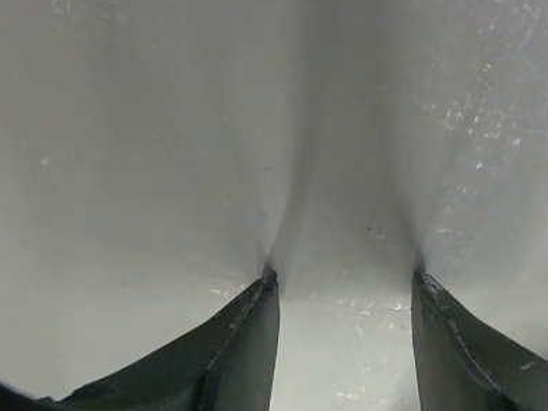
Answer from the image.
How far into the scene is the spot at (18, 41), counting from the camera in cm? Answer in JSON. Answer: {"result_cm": 11.4}
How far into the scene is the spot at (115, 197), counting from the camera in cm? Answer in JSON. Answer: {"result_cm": 13.6}
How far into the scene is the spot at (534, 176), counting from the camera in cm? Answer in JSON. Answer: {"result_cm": 12.4}
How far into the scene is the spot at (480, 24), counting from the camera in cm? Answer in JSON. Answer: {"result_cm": 10.3}
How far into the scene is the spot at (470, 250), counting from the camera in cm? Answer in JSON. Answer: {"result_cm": 13.9}
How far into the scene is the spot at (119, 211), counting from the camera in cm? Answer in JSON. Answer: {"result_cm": 13.9}
